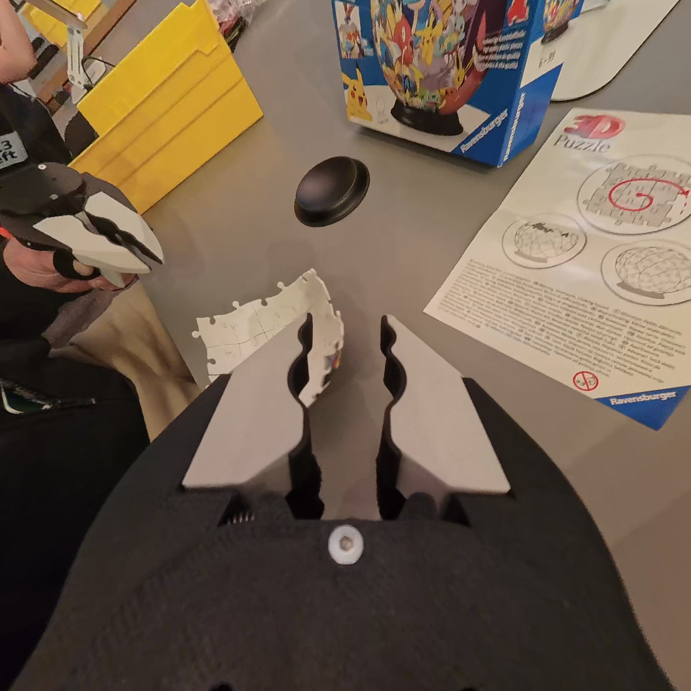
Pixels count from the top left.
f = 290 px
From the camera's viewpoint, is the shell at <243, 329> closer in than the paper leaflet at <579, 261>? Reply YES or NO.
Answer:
NO.
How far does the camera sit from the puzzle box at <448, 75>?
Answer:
Roughly 21.8 cm.
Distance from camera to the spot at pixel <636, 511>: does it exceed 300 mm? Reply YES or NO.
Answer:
NO.
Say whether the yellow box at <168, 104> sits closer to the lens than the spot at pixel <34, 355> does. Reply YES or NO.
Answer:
NO.
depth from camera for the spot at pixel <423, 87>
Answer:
Roughly 23.8 cm.
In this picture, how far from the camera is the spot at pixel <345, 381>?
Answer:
Roughly 23.8 cm.
